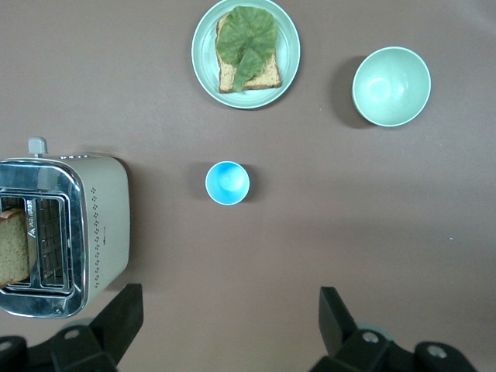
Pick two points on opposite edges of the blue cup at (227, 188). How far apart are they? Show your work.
Physical span ≈ 8.4 cm
Endpoints: (227, 161), (227, 204)
Span in pixels = 204 − 161 = 43 px
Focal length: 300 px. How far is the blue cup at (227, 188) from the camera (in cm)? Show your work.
Distance from the camera = focal length × physical span ÷ span in pixels = 300 × 8.4 ÷ 43 = 58.6 cm
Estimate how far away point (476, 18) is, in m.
0.549
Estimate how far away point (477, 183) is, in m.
0.593
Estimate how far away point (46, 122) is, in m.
0.598
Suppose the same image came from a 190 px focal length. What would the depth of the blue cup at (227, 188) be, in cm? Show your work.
Distance from the camera = focal length × physical span ÷ span in pixels = 190 × 8.4 ÷ 43 = 37.1 cm
